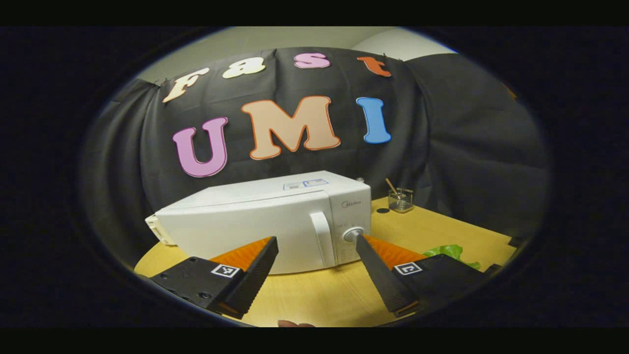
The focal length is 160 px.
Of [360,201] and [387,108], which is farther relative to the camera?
[387,108]

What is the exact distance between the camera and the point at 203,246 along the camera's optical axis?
208 mm

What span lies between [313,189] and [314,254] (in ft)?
0.438

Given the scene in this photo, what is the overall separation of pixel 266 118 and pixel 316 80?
11.36 inches

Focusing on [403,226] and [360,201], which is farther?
[403,226]

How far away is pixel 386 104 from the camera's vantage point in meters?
0.596

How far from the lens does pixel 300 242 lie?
238 millimetres

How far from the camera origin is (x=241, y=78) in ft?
1.571

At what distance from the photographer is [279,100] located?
53.5cm

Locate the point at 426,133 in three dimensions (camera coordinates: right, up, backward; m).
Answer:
(0.571, 0.267, -0.620)

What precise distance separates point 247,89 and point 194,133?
30.3 cm

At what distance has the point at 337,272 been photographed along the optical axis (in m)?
0.279

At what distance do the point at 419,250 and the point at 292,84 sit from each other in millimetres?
771

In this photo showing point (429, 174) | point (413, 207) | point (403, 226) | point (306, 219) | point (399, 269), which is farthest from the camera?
point (429, 174)

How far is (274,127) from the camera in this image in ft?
1.801

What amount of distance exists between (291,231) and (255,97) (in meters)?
0.578

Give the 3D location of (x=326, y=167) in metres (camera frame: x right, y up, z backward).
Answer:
(0.049, 0.058, -0.627)

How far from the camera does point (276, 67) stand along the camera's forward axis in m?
0.498

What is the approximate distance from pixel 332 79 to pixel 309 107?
0.205 meters

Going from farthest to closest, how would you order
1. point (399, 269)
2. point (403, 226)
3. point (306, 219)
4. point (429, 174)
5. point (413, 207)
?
point (429, 174) → point (413, 207) → point (403, 226) → point (306, 219) → point (399, 269)

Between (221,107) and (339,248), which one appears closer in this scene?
(339,248)

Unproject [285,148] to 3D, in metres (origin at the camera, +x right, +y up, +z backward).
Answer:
(-0.109, 0.137, -0.577)

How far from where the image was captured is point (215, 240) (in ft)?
0.688
